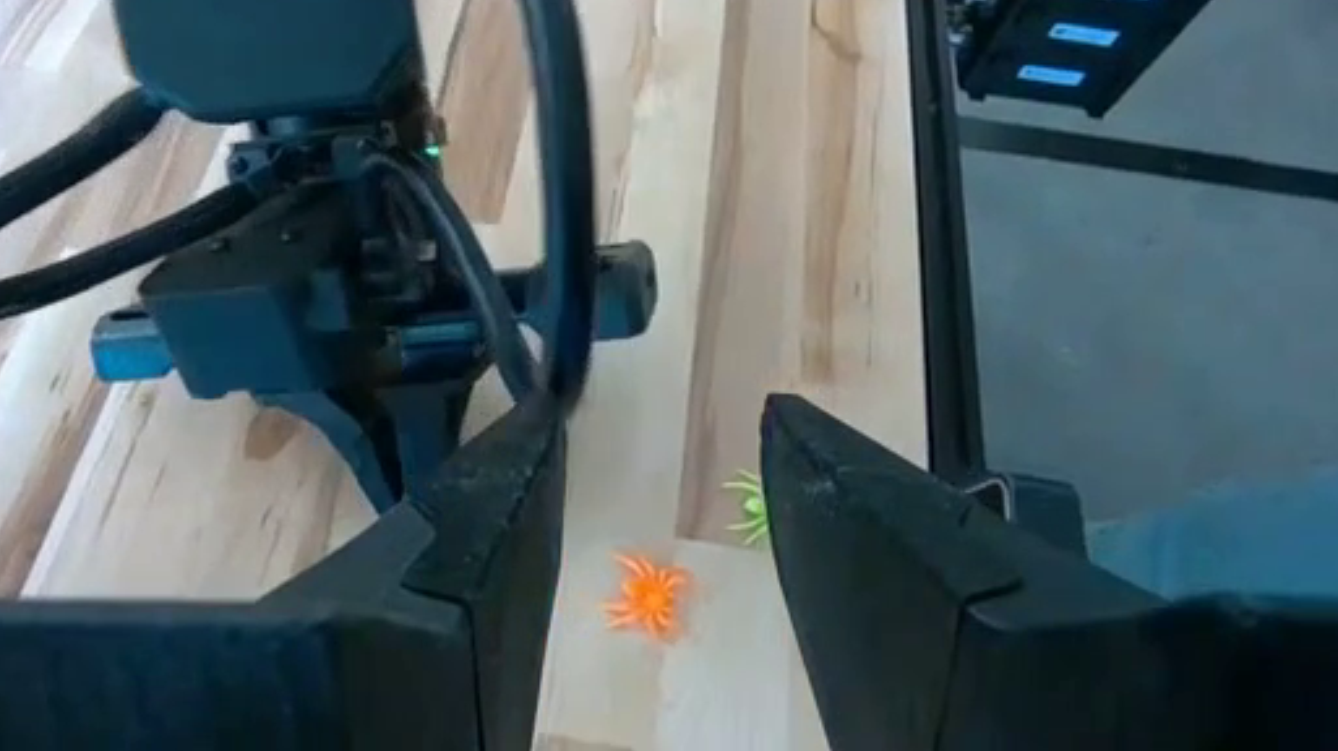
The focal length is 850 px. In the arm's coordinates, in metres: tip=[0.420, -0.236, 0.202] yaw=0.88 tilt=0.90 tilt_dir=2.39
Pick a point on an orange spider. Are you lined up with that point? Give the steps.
Orange spider: at (645, 608)
Where the gripper would land, going straight down: (588, 664)
Gap right in the picture ≈ 0.020 m
Gap up in the picture ≈ 0.019 m
Picture right, in the arm's axes = (cos(yaw), sin(yaw)) = (cos(0.88), sin(0.88)) = (0.637, 0.771)
Picture up, in the arm's axes = (-sin(yaw), cos(yaw)) = (-0.771, 0.637)
Move = gap right · picture right + gap up · picture up = 0.020 · (0.637, 0.771) + 0.019 · (-0.771, 0.637) = (-0.002, 0.028) m
New position = tip + move = (0.420, -0.236) + (-0.002, 0.028) = (0.418, -0.208) m
Distance to move = √((-0.002)² + 0.028²) = 0.028 m
Lined up (within 0.02 m)? 0.028 ≥ 0.02, so no
